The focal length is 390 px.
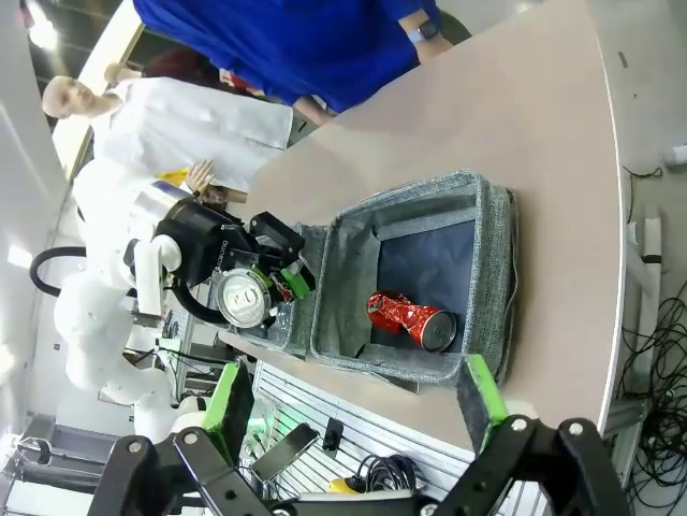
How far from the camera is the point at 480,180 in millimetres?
373

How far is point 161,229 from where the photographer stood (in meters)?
0.382

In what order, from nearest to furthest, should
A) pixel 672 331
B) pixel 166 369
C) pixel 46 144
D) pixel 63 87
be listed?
pixel 672 331, pixel 63 87, pixel 166 369, pixel 46 144

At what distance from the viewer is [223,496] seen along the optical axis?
0.075 metres

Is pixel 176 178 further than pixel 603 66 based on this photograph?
Yes

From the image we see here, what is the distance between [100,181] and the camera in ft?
1.367

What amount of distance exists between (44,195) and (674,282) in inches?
222.92

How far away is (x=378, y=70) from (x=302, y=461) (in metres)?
0.939

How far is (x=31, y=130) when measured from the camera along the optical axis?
2901 mm

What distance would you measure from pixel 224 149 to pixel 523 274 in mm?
1189

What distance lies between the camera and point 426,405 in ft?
1.508

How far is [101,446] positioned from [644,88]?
20.967 ft

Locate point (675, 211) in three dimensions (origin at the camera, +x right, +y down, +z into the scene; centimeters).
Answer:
(103.8, -16.9, 88.9)

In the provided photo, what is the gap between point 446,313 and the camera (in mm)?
435

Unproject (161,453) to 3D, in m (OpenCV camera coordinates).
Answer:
(-0.051, 0.053, 0.092)

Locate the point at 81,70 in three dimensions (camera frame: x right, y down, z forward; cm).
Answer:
(-322.9, -239.3, 356.9)

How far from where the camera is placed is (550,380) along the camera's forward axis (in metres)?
0.334

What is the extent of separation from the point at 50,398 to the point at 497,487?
6.259 meters

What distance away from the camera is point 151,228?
1.289 feet

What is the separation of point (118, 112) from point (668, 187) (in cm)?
187.4

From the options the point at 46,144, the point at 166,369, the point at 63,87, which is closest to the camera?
the point at 63,87

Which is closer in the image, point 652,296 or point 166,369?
point 652,296

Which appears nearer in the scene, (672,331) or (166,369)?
(672,331)
